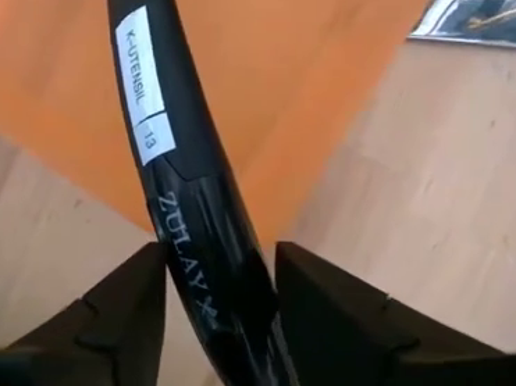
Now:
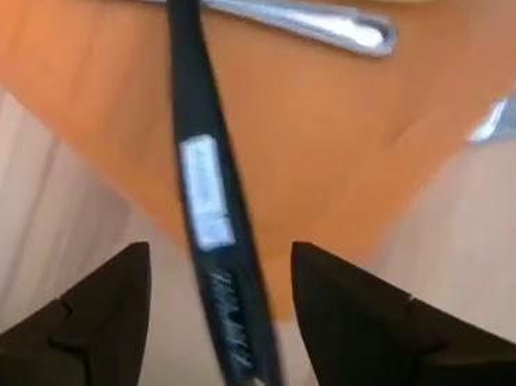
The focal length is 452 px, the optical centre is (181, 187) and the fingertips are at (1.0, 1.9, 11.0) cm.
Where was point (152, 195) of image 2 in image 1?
[46, 135]
